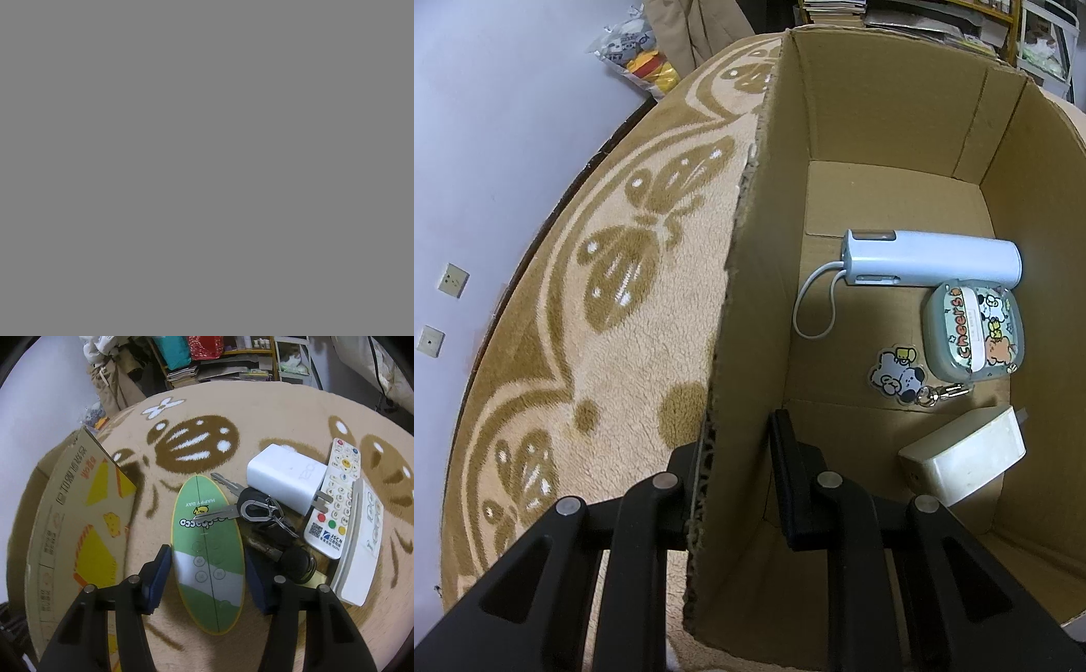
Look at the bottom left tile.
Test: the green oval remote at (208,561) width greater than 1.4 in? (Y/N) Y
